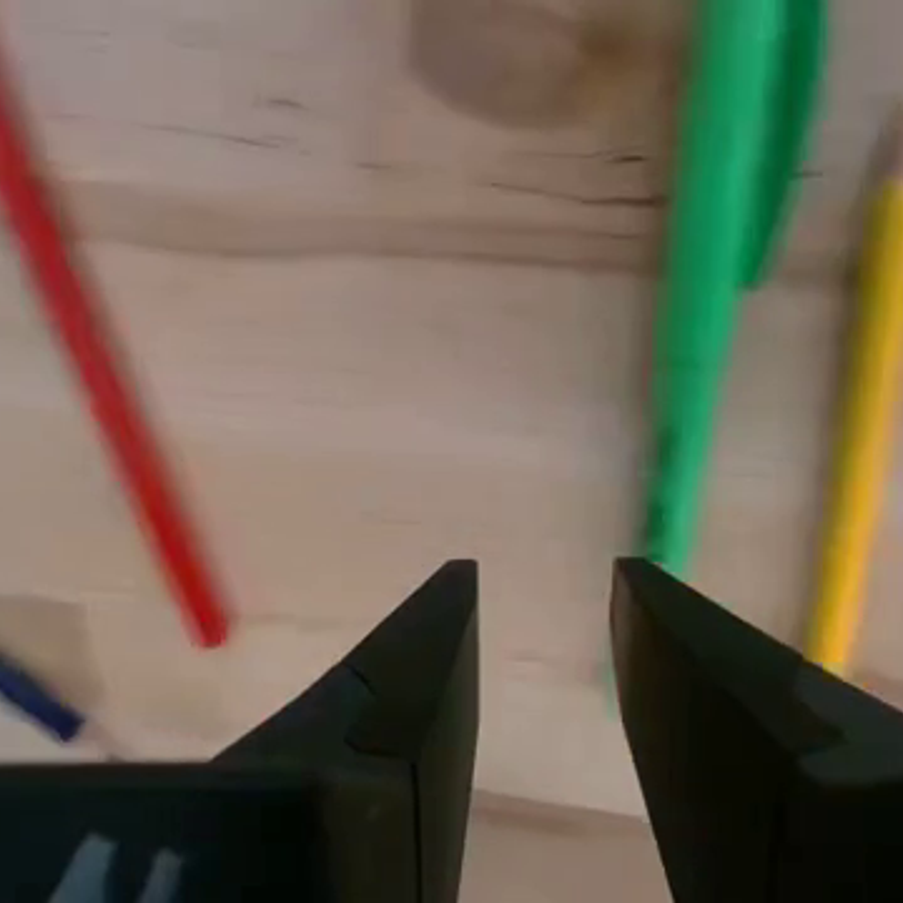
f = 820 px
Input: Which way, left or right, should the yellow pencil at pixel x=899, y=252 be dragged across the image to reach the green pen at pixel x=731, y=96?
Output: Left.
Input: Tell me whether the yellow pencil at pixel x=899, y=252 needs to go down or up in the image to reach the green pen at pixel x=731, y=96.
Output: Up.
